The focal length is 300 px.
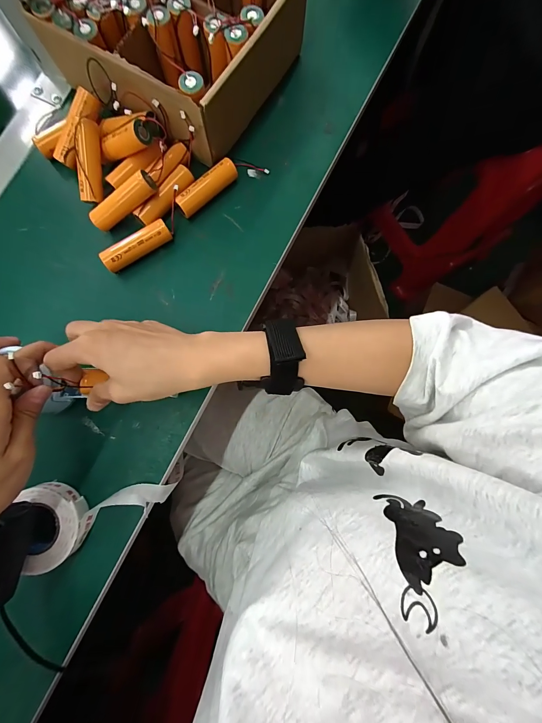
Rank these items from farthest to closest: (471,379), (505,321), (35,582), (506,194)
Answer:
(505,321) → (506,194) → (35,582) → (471,379)

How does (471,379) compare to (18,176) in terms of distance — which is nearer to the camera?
(471,379)

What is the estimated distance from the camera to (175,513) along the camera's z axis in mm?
470

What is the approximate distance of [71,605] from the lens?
10.61 inches

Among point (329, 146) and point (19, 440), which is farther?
point (329, 146)

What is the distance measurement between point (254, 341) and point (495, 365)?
0.158m

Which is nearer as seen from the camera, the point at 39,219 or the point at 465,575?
the point at 465,575

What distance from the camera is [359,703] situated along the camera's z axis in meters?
0.143

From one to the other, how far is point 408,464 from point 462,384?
0.214 ft

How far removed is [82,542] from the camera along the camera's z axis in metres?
0.279

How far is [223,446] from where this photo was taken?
0.462m

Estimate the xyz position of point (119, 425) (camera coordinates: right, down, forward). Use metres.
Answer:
(-0.148, 0.062, 0.295)

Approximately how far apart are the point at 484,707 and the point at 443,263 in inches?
38.52

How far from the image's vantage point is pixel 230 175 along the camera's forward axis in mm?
316

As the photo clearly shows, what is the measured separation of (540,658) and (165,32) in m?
0.481

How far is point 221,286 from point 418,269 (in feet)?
2.743

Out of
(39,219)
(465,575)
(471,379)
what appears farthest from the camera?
(39,219)

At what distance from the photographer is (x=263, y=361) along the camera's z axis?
0.222 m

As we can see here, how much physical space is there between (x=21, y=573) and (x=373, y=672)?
0.280 meters

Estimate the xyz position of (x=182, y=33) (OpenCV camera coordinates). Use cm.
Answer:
(-8.5, -31.3, 28.8)

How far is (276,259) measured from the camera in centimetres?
31.8

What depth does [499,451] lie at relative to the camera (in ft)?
0.560

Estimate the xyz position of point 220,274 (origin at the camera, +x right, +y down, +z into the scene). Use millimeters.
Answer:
(-53, -91, 316)
